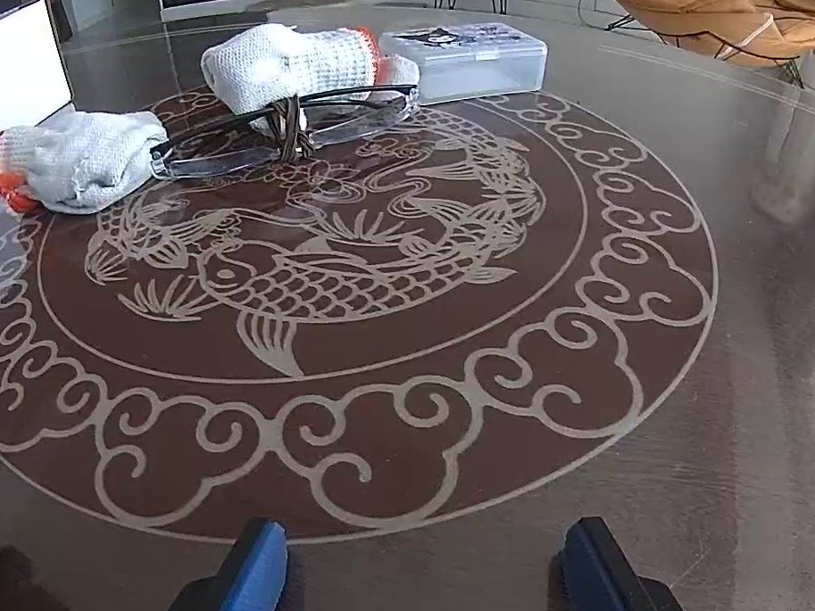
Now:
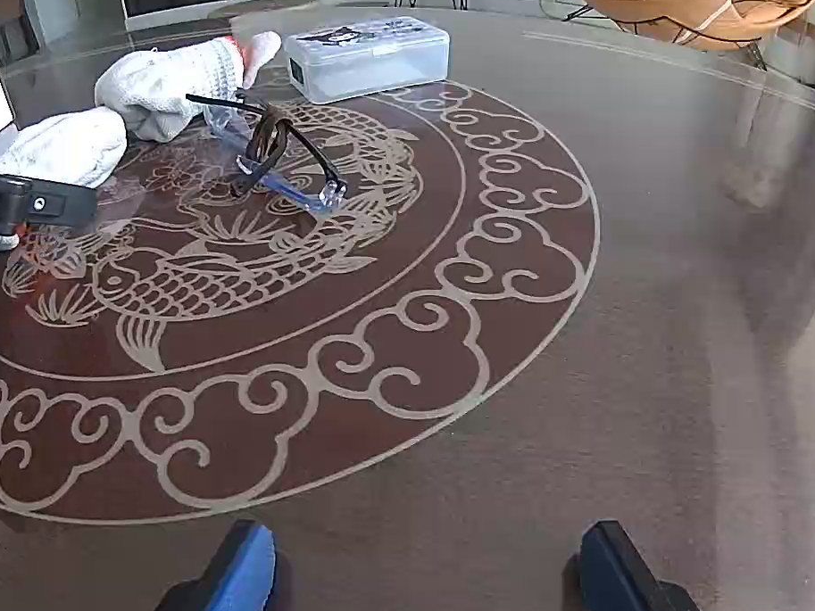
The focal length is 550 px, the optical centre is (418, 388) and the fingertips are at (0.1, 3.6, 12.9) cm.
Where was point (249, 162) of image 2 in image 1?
[359, 159]
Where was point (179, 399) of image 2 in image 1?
[326, 408]
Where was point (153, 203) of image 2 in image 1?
[256, 194]
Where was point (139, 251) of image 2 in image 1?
[250, 245]
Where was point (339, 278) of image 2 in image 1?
[481, 289]
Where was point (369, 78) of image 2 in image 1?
[467, 82]
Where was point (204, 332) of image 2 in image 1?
[343, 336]
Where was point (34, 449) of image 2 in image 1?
[149, 457]
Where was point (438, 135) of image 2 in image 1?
[547, 147]
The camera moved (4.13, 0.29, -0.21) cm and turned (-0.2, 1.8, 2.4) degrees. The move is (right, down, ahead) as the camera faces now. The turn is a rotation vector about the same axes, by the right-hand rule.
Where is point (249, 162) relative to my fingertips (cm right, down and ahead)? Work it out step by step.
Same point in image 1: (359, 159)
Lens distortion: too large to triangulate
Depth by eye ~ 23.6 cm
Right of the camera ~ -8.0 cm
Down from the camera ~ -10.7 cm
From the fingertips = (right, down, depth) - fingertips = (-8.0, -10.7, 23.6) - (0.1, 3.6, 12.9) = (-8.1, -14.3, 10.7) cm
Between the fingers? no
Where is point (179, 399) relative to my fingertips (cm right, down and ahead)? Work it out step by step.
Same point in image 1: (326, 408)
Lens distortion: too large to triangulate
Depth by eye ~ 15.4 cm
Right of the camera ~ -7.2 cm
Down from the camera ~ 0.3 cm
From the fingertips = (right, down, depth) - fingertips = (-7.2, 0.3, 15.4) - (0.1, 3.6, 12.9) = (-7.3, -3.3, 2.5) cm
Between the fingers? no
